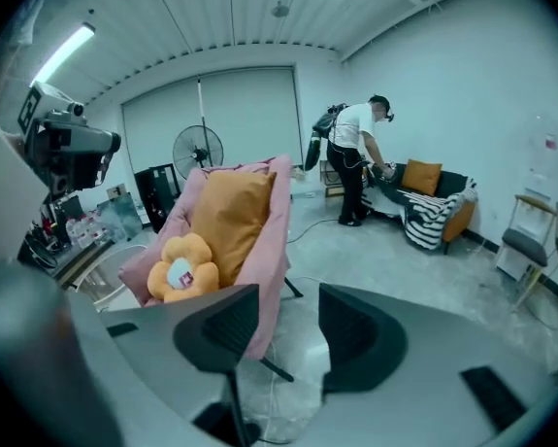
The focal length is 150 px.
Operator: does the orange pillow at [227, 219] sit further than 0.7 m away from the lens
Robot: no
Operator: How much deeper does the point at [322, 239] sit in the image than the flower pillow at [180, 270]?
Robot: 0.99 m
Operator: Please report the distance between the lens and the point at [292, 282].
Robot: 1.04 m
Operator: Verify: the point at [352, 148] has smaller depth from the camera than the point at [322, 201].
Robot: yes
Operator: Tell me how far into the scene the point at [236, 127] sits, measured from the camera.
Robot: 2.25 m
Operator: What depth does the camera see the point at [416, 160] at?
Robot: 1.26 m
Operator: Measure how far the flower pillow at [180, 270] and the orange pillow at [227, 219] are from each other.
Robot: 0.26 m
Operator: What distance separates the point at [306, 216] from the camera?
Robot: 2.01 m
